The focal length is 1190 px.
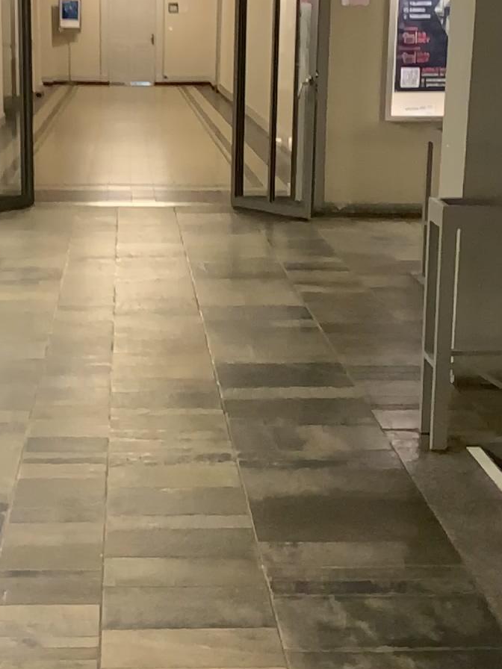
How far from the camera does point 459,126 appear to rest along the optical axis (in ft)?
14.4

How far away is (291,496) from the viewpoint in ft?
12.9

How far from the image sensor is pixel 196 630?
309 cm

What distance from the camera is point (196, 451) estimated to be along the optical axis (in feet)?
14.1

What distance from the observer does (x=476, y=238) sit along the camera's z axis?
426 cm

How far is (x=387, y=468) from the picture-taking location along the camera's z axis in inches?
165

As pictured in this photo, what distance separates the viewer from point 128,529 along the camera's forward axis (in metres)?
3.65

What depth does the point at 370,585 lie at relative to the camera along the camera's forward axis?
3362mm
